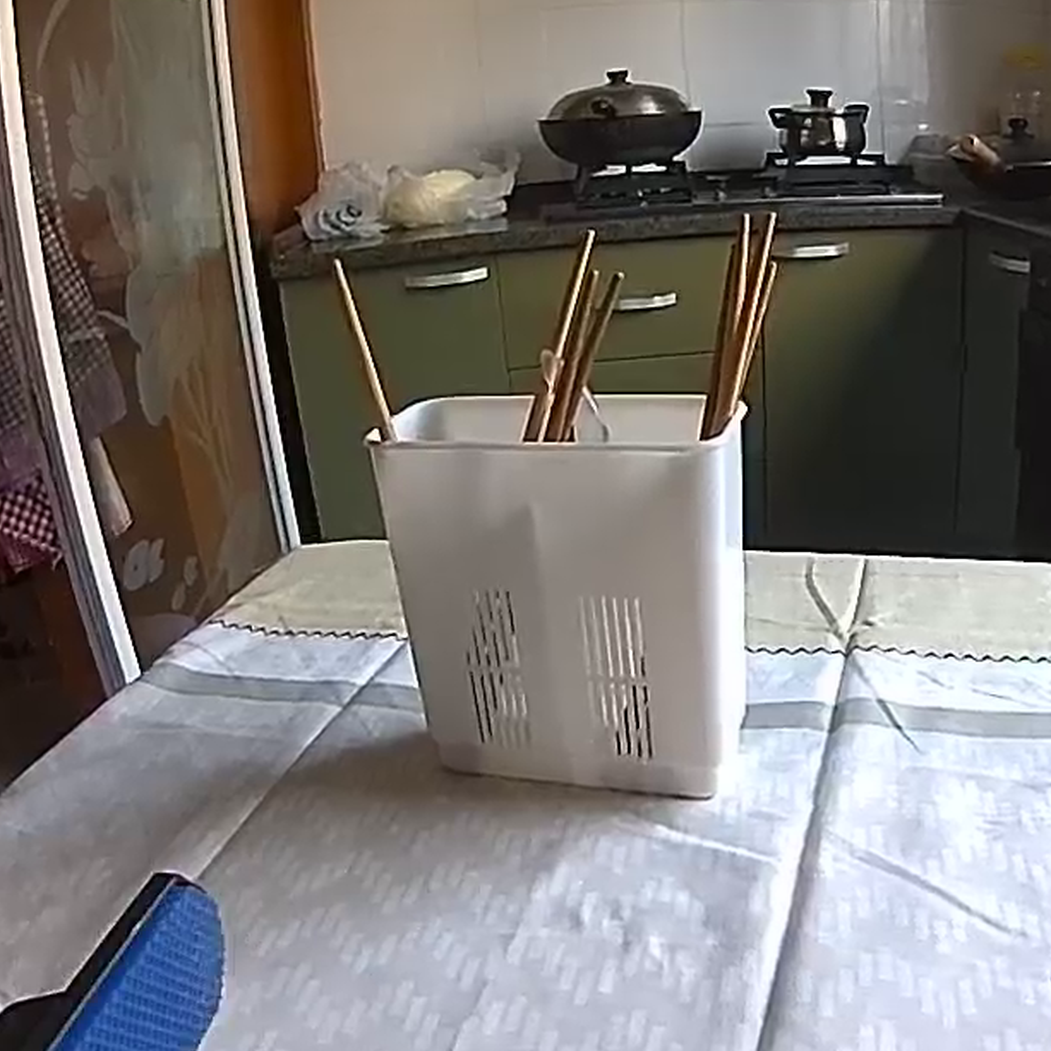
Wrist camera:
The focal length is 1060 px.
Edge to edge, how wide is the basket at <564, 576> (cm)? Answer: Approximately 13.8cm
